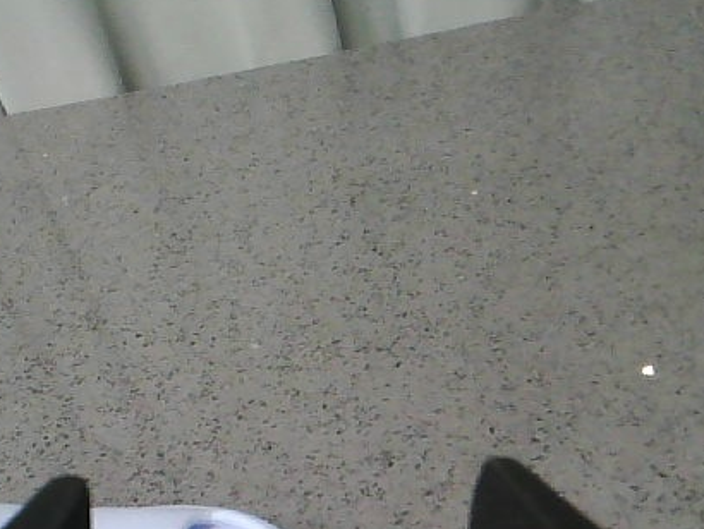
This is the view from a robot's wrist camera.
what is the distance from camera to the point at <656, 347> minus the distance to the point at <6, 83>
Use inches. roughly -10.5 inches
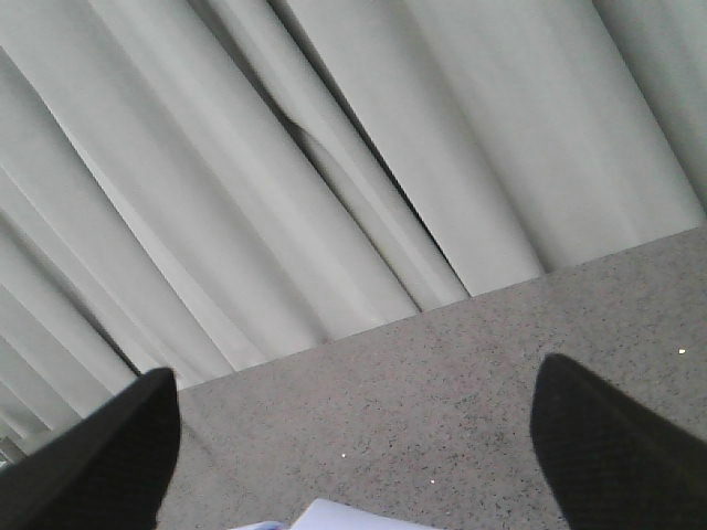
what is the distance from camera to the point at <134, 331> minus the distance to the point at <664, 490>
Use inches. roughly 34.9 inches
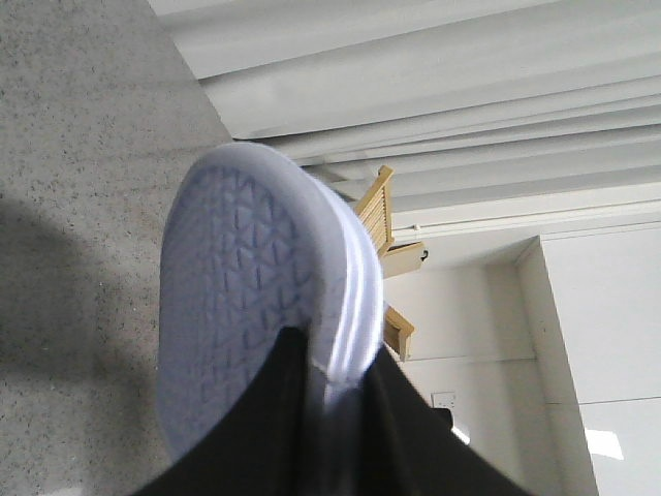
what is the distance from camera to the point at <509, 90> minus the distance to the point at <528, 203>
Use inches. roughly -21.1 inches
